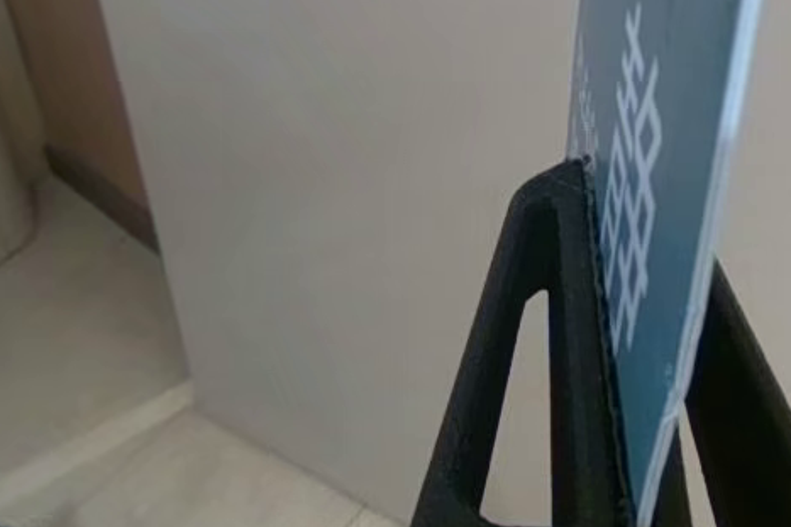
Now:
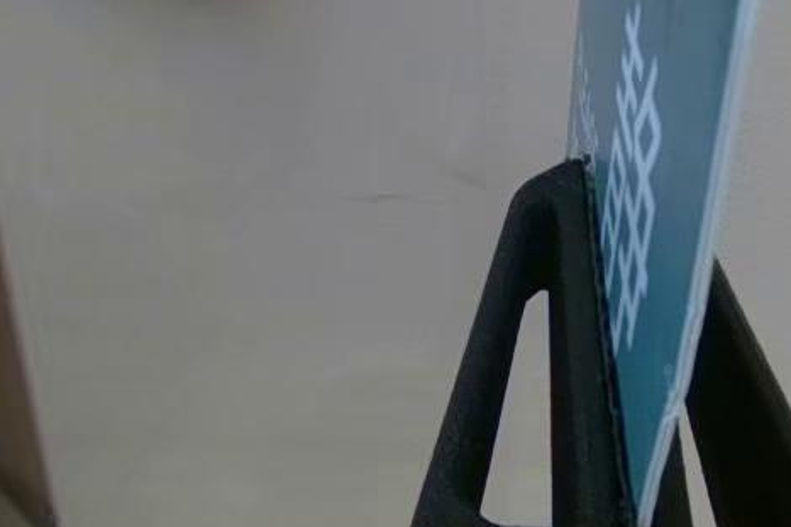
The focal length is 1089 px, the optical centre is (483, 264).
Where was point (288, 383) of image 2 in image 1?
out of view
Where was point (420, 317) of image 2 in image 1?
out of view
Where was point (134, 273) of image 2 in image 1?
out of view
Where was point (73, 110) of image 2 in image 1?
out of view
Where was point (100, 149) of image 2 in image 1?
out of view
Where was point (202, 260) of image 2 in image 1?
out of view
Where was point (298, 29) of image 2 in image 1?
out of view
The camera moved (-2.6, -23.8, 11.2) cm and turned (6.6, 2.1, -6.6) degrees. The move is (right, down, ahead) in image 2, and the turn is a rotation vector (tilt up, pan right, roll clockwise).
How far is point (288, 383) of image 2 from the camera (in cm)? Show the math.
Match in image 1: out of view, so can't triangulate
Estimated depth ≈ 30.8 cm
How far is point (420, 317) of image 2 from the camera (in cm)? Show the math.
Match in image 1: out of view, so can't triangulate
Estimated depth ≈ 25.4 cm
